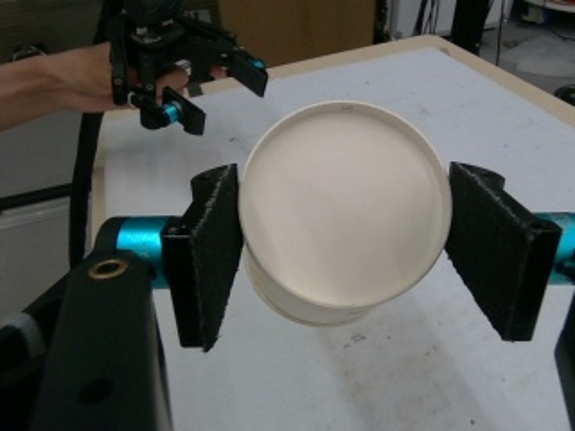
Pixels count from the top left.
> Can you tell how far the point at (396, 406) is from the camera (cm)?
23
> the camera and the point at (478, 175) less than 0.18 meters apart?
Yes.
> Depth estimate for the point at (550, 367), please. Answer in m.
0.23
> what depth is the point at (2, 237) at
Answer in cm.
154
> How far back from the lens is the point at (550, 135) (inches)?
16
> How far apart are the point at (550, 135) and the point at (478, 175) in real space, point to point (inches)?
16
